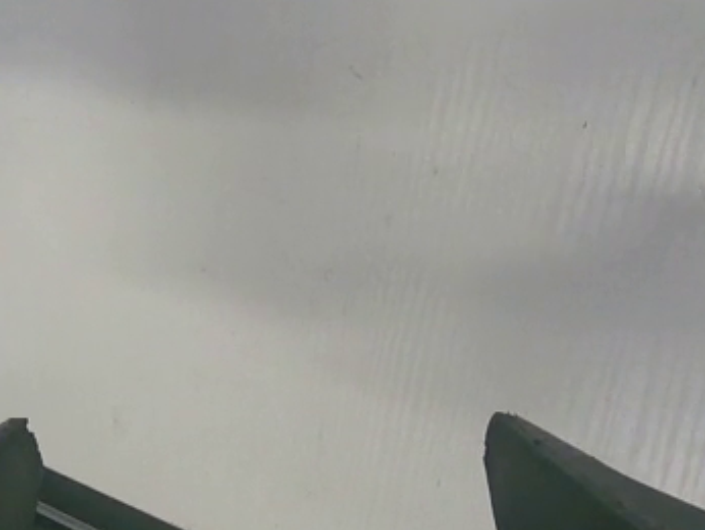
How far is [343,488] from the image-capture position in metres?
0.335

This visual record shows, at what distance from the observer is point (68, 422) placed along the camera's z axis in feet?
1.345

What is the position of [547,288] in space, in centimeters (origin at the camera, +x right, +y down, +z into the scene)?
(6.8, 0.9, 28.8)

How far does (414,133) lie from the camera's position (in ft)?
1.002

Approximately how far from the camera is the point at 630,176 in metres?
0.273

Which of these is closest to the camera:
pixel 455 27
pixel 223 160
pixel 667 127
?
pixel 667 127

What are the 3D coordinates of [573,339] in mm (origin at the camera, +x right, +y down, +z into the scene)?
(77, 26, 286)

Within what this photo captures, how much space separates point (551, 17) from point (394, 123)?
6.4 cm

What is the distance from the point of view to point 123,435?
1.285 feet

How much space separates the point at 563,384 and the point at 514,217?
62 millimetres

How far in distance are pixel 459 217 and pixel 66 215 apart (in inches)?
8.09

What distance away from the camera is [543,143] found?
0.285 metres

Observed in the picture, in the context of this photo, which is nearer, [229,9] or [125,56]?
[229,9]

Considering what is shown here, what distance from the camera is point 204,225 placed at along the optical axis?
354 millimetres

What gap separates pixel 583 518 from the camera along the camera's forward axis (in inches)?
4.09

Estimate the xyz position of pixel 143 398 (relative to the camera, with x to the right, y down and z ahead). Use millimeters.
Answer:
(-104, 66, 383)

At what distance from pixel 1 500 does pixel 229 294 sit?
233 mm

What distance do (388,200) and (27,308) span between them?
220 millimetres

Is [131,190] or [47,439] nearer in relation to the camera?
[131,190]

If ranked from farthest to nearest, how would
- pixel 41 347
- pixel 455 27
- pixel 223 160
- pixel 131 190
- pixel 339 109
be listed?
pixel 41 347 > pixel 131 190 > pixel 223 160 > pixel 339 109 > pixel 455 27

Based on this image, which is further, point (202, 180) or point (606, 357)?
point (202, 180)

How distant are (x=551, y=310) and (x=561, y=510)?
182mm

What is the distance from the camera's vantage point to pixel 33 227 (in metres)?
0.404
